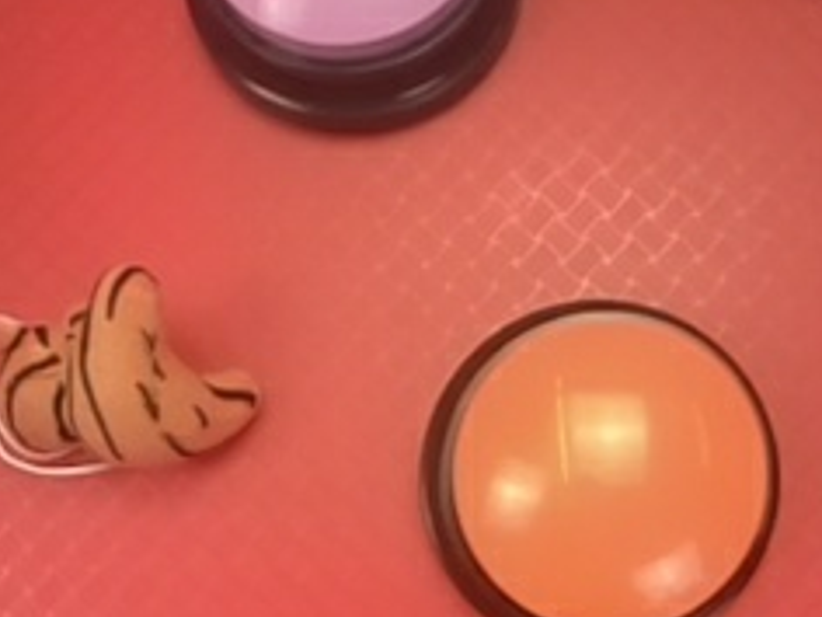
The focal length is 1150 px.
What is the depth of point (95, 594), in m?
0.290
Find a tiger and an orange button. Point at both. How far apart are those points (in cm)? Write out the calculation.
Tiger: pixel (123, 378), depth: about 24.9 cm
Orange button: pixel (604, 479), depth: about 25.8 cm
Gap across the image: about 10.7 cm
Depth gap = 25.8 - 24.9 = 0.9 cm
Distance = sqrt(gap across the image^2 + depth gap^2) = sqrt(10.7^2 + 0.9^2) = 10.7 cm
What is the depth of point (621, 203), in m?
0.301
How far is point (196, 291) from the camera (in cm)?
29.7
